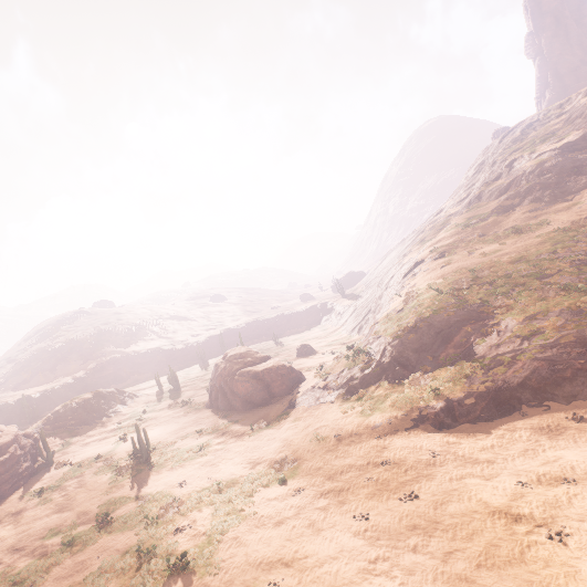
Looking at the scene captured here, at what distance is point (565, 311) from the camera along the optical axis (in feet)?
71.3

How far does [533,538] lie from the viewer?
37.4 feet

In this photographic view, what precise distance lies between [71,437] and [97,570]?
2910 cm

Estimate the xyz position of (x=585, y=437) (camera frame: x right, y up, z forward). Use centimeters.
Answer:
(1250, -623, 1569)

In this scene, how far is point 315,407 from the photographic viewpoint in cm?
2552

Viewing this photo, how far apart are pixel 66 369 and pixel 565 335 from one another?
8003cm

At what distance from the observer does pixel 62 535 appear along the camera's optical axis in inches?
738

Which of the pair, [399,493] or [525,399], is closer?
[399,493]

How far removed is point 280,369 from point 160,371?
46.1m

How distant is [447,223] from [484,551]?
5044cm

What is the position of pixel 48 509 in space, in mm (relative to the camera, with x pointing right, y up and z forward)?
(-16342, -14382, 22298)

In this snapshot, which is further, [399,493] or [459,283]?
[459,283]

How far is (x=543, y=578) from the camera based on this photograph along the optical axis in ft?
33.0

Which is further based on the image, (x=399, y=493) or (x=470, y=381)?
(x=470, y=381)

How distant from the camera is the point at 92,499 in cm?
2209

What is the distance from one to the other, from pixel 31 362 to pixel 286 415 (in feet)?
248

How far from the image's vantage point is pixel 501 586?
10101 mm

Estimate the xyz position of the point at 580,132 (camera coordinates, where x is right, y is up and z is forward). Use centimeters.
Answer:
(3457, 1934, 4516)

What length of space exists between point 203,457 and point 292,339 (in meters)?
41.9

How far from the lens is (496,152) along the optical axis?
59.6 m

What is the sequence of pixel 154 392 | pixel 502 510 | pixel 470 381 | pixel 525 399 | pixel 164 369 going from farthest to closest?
1. pixel 164 369
2. pixel 154 392
3. pixel 470 381
4. pixel 525 399
5. pixel 502 510

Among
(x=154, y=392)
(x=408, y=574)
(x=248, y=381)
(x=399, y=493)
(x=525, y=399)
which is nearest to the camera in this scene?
(x=408, y=574)

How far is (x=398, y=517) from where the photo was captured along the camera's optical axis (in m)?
13.7
